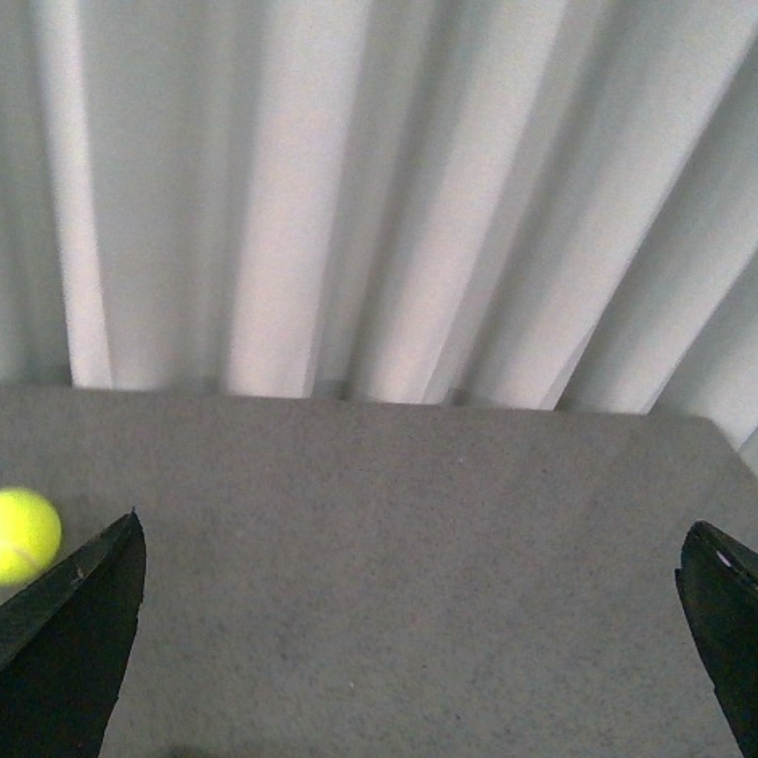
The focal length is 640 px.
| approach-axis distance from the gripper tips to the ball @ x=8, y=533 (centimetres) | 25.3 |
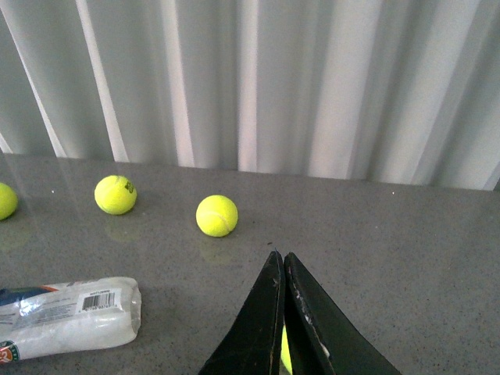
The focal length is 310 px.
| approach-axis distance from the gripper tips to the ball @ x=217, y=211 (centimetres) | 32.6 |
